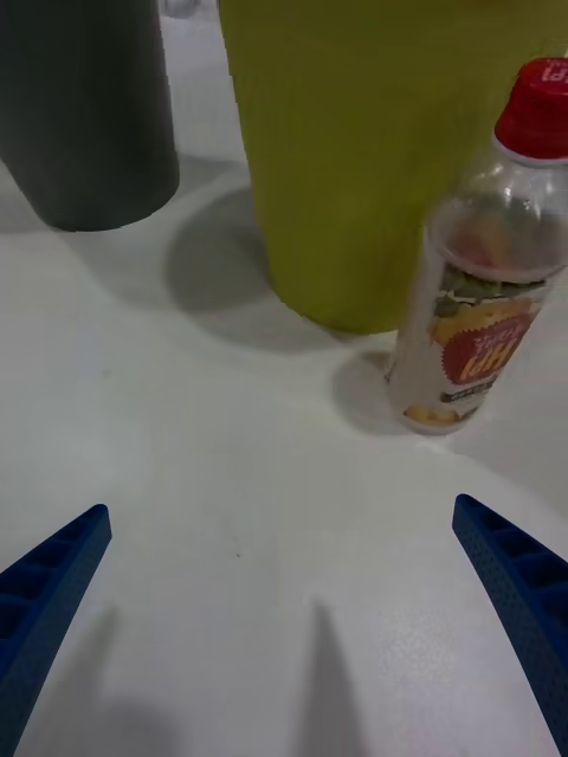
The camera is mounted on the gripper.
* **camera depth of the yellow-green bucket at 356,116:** 8.6 in
